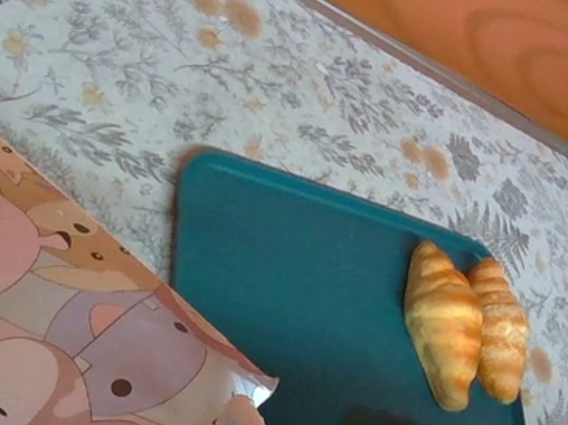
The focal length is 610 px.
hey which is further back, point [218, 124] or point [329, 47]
point [329, 47]
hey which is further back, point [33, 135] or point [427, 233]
point [427, 233]
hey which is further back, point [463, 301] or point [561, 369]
point [561, 369]
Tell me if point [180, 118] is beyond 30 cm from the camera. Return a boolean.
true
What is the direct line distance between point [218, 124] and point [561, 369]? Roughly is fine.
~48 cm
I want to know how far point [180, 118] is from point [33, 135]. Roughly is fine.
~12 cm
